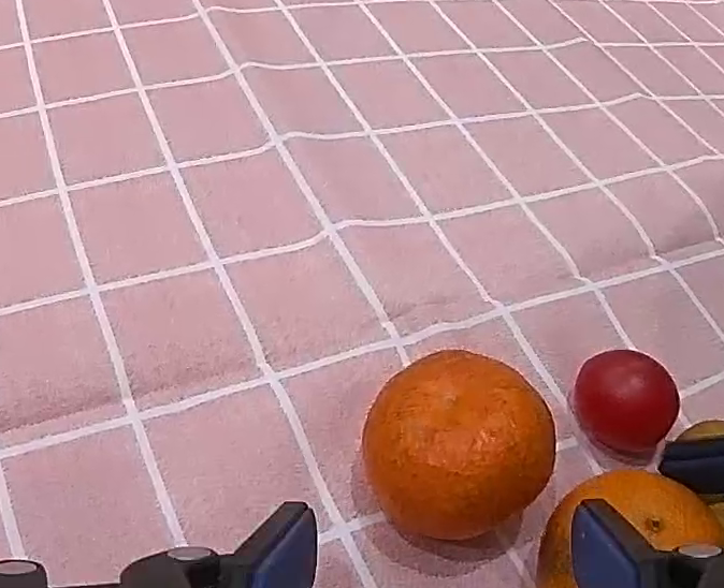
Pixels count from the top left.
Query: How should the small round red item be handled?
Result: Gently, without squeezing hard
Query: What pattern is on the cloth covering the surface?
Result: White grid lines on pink
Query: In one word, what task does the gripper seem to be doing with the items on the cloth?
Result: Grasping
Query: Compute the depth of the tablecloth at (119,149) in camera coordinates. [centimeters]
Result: 26.5 cm
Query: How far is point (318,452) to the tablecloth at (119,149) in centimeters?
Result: 13.2 cm
